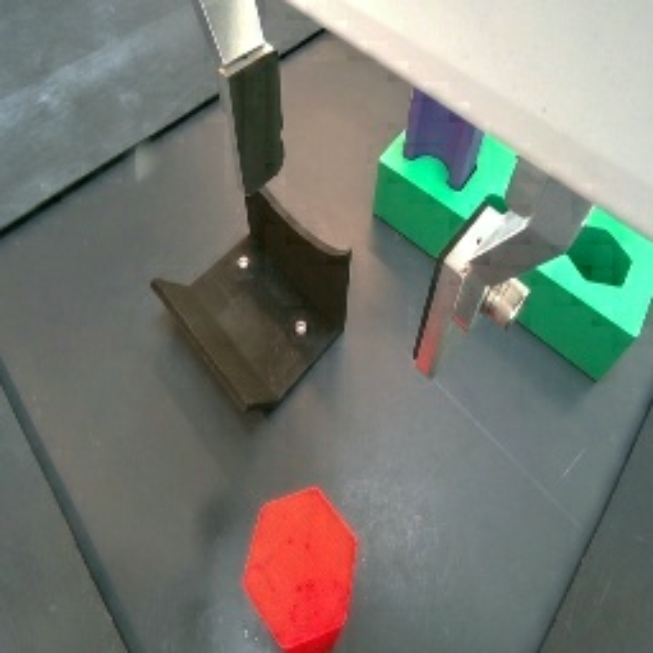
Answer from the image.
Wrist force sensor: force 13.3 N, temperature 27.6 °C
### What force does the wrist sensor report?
13.3 N

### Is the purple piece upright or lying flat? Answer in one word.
Upright

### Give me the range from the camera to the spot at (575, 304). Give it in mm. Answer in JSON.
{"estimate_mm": 303}

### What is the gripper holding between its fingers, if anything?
Nothing

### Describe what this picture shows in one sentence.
A robot gripper is over a dark grey surface with a black bracket, a red hexagonal piece, and a green block with a purple piece standing in it.

